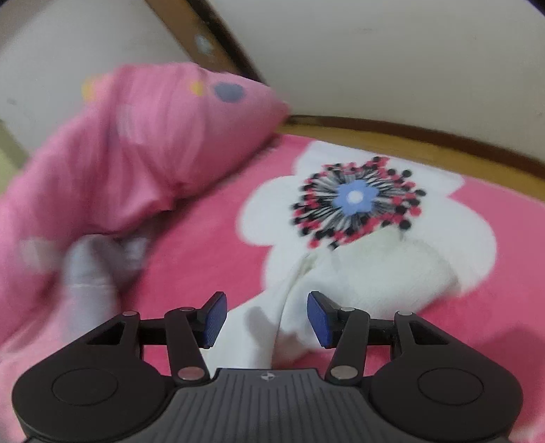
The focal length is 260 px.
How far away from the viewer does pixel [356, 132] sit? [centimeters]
It's roughly 122.2cm from the lens.
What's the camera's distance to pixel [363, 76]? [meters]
About 0.915m from the camera.
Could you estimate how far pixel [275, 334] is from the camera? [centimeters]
That's 15.4cm.
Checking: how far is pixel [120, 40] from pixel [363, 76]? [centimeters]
199.0cm
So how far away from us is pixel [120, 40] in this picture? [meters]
It's about 1.524m away.
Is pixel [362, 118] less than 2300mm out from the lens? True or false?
True
